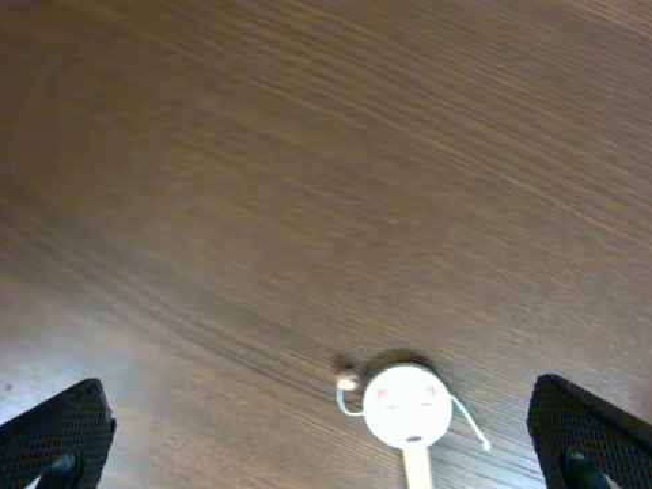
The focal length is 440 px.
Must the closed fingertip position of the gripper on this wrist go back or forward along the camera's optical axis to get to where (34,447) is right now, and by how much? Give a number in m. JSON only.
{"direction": "back", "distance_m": 0.024}

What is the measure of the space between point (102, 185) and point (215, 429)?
0.169 m

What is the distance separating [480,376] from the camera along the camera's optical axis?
0.875ft

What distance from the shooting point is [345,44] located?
257mm

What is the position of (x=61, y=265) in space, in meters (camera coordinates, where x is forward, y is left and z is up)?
(0.278, 0.167, -0.013)

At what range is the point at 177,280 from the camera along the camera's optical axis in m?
0.274

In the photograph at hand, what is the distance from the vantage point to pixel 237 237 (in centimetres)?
26.9

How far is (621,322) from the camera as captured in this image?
10.23 inches

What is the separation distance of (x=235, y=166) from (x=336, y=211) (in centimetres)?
6.6

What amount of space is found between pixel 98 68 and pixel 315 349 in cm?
21.7

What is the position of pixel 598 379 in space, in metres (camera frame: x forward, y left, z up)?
(0.263, -0.164, -0.081)

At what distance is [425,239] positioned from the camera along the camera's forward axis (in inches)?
10.34

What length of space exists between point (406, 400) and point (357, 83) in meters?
0.188

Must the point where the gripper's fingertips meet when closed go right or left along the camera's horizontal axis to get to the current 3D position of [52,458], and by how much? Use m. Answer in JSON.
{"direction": "left", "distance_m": 0.046}

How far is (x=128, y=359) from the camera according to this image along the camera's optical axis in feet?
0.919

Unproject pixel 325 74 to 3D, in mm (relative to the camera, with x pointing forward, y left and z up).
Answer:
(259, 0, 100)

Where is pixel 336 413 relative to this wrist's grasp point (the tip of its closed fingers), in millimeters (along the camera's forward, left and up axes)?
(179, -7, -71)

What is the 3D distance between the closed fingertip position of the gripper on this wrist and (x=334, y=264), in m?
0.173

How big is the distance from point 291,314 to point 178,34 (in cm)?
18.1

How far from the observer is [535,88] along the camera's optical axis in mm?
253

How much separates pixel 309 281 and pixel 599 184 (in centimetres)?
18.0

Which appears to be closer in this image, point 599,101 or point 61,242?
point 599,101

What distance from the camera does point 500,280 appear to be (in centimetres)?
26.2
